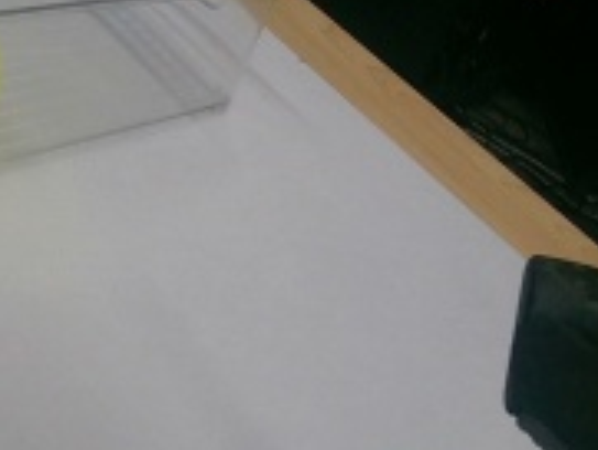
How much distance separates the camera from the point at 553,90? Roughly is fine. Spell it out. one hundred ninety-two centimetres
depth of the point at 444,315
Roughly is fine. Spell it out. thirty-four centimetres
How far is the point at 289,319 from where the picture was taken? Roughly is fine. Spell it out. thirty centimetres
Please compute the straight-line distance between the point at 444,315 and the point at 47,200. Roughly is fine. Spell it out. eighteen centimetres
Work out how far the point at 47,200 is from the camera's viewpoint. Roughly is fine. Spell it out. twenty-nine centimetres
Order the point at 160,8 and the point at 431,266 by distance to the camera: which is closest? the point at 160,8
